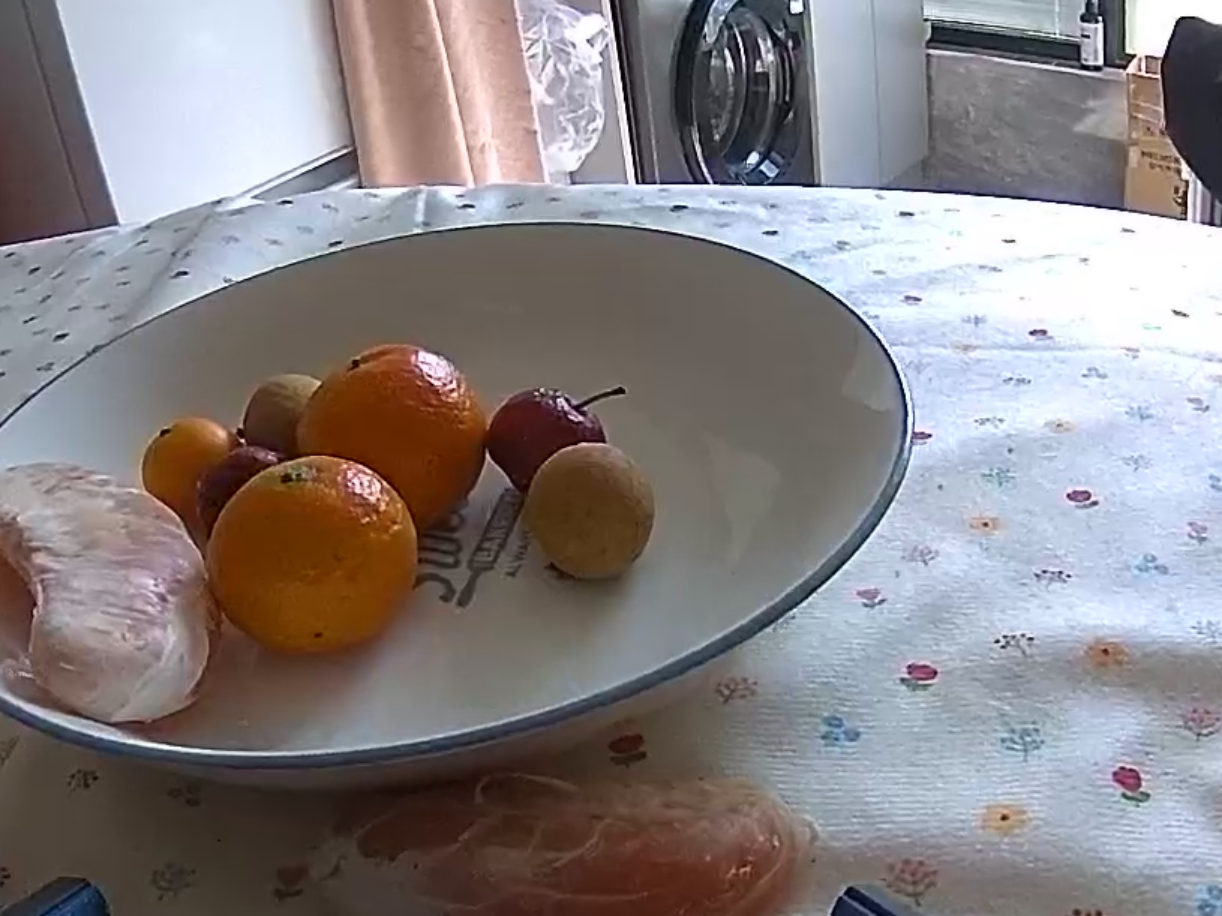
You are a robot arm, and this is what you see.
If the small round brown fruit seen at 593,501 is tapped gently on its right side as the camera sees it, so it shifts a bit, are the mandarin seen at 309,555 and the small round brown fruit seen at 593,501 further apart or closer together afterwards?
Answer: Closer together
If I put my fingers on the right side of the mandarin seen at 309,555, from the camera's view, are they between the mandarin seen at 309,555 and the small round brown fruit seen at 593,501?
Answer: Yes
